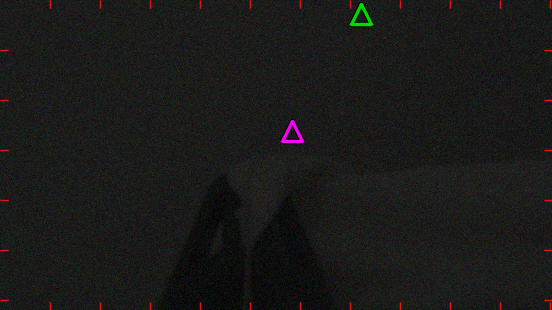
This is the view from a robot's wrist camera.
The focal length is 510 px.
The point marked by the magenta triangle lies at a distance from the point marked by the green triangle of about 14.2 cm.
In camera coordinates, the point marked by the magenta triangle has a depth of 53.8 cm.
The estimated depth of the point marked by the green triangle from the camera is 52.9 cm.
